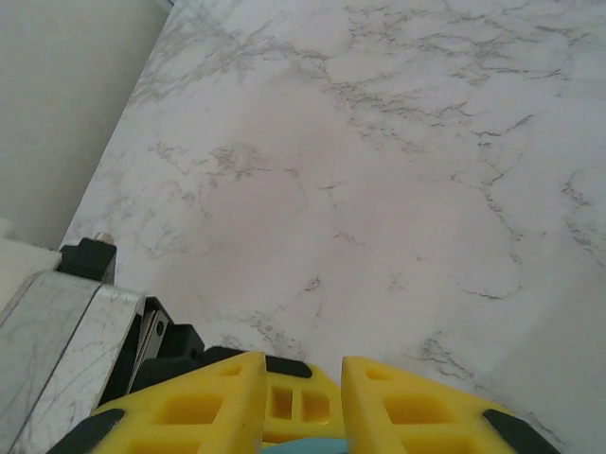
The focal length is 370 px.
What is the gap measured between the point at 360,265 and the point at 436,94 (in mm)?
122

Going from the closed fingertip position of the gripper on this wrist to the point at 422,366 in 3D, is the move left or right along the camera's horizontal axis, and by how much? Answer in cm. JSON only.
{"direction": "right", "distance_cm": 6.0}

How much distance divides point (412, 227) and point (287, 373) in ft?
0.400

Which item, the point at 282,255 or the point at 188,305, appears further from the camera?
the point at 188,305

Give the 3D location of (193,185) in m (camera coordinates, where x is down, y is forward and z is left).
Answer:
(-0.045, 0.377, 0.111)

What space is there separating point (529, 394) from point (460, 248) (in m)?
0.074

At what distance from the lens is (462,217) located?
8.01 inches

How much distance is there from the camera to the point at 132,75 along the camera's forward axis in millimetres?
647

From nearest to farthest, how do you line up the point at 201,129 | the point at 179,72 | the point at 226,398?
the point at 226,398 < the point at 201,129 < the point at 179,72

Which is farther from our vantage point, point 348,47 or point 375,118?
point 348,47

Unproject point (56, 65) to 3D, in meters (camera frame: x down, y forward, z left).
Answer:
(-0.252, 0.564, 0.377)

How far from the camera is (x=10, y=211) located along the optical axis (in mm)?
549

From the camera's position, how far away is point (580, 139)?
0.182 metres

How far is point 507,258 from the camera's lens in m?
0.182

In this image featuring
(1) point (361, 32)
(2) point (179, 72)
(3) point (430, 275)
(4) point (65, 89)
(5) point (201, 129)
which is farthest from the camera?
(4) point (65, 89)

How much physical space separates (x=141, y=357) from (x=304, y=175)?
0.185 meters

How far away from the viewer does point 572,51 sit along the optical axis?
199 millimetres

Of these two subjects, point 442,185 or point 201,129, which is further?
point 201,129

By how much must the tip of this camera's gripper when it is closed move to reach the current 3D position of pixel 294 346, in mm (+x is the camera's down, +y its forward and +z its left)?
(39, 146, 6)

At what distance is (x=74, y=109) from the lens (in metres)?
0.590

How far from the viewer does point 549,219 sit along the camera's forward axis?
17.8 cm

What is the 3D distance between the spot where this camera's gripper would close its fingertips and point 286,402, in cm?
4.7

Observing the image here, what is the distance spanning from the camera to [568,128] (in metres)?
0.187

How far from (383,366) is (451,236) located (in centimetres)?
13.8

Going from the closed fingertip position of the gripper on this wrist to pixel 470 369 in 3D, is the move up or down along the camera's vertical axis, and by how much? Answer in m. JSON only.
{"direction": "down", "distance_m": 0.030}

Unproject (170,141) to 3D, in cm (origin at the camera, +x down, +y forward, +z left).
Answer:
(-10.6, 44.4, 15.8)

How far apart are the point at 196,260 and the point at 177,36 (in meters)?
0.397
